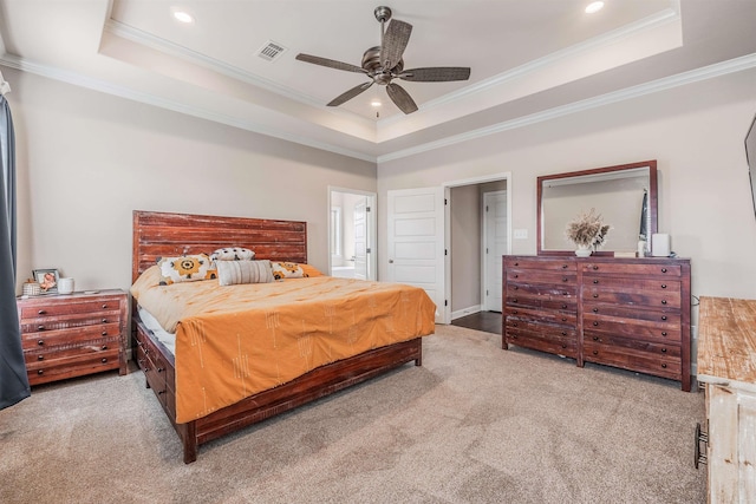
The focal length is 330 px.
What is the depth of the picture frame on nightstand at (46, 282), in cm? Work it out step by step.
Edges: (32, 274), (60, 274)
True span ~ 24.1 cm
Span in pixels = 60 - 32 = 28 px
Distance = focal length * true span / span in pixels = 330 * 24.1 / 28 = 284.0 cm
